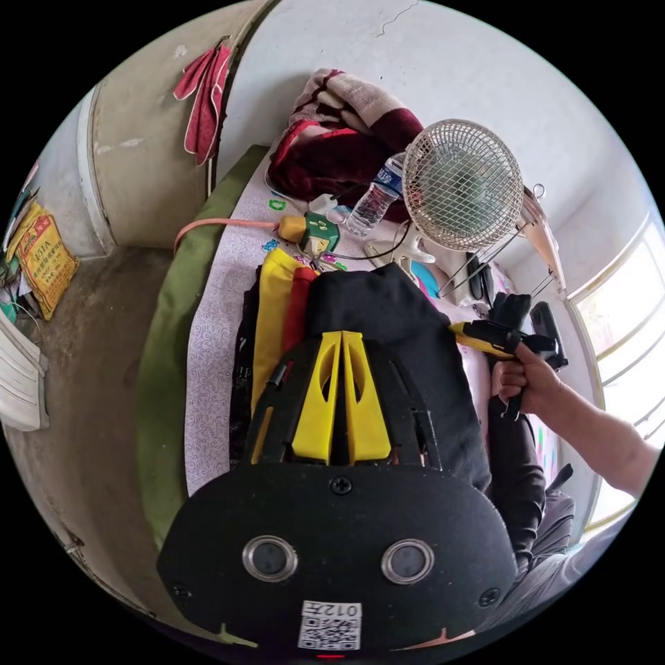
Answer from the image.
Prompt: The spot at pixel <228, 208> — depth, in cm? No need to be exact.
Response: 29 centimeters

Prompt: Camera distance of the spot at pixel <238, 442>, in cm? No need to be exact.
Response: 16 centimeters

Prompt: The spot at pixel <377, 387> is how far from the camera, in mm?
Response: 85 millimeters

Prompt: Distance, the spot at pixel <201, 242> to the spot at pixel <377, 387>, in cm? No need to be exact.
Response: 32 centimeters

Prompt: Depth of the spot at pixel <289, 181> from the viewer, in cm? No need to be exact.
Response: 35 centimeters

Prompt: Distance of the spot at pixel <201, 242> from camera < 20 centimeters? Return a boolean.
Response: False

